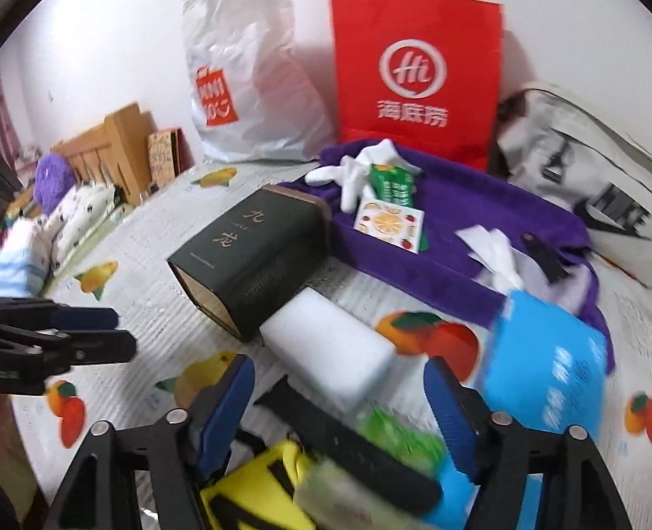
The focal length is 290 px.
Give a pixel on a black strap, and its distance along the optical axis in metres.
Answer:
(347, 447), 0.117 metres

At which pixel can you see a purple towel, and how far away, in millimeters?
(478, 214), 309 millimeters

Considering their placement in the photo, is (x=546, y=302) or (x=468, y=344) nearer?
(x=546, y=302)

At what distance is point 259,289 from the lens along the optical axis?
19.9cm

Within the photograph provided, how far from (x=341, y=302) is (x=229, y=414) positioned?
164mm

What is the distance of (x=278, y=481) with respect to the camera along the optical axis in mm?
129

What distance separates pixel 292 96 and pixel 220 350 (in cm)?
35.4

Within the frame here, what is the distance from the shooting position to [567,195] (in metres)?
0.255

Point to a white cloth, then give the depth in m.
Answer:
(492, 247), 0.240 m

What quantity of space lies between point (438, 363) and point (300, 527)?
4.75 inches

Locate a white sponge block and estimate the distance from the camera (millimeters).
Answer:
(328,345), 175 millimeters

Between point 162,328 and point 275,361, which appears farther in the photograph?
point 162,328

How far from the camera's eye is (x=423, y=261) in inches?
8.44

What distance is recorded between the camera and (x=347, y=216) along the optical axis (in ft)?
1.010

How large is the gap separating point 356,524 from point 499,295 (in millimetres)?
177

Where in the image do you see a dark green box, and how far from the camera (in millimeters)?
[250,261], 192 millimeters

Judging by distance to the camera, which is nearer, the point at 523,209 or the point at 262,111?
the point at 523,209

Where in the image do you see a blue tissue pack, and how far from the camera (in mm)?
(553,368), 114 mm

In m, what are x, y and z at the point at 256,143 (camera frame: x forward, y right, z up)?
(0.406, -0.108, 0.188)

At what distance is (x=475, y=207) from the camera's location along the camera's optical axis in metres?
0.320

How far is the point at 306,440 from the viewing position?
0.442 feet

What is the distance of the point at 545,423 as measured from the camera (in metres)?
0.094

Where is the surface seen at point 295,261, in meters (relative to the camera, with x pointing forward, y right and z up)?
(0.226, -0.024, 0.002)
